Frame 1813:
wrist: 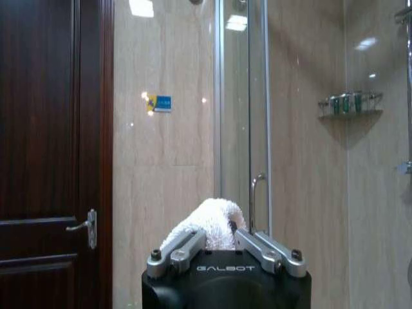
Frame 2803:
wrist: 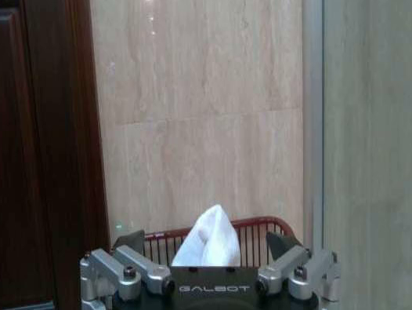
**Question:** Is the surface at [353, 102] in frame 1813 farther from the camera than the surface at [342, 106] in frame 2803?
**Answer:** Yes

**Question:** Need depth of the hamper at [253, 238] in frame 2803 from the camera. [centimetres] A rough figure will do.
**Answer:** 62

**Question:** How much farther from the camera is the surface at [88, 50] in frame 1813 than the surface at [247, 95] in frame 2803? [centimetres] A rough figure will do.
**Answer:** 47

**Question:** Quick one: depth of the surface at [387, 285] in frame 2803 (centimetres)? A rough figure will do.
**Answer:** 69

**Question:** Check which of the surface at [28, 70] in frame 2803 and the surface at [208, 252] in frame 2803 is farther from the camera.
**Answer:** surface at [28, 70] in frame 2803

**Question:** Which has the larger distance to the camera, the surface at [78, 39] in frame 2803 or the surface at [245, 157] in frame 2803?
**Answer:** surface at [245, 157] in frame 2803

